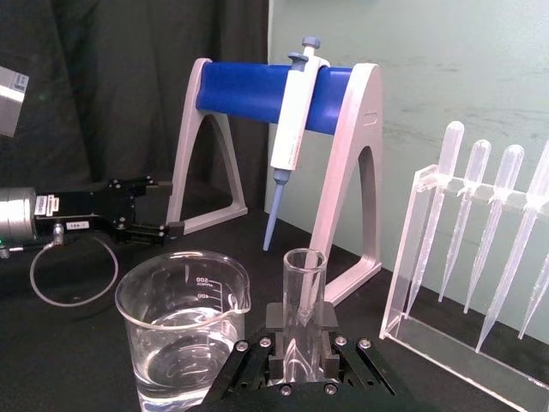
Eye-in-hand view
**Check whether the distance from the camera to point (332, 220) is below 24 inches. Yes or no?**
Yes

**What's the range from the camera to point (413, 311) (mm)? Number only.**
409

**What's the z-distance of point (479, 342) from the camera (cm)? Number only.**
32.5

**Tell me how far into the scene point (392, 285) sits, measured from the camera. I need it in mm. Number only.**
344

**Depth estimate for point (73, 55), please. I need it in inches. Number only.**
26.4

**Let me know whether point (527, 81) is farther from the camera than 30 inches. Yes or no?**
No

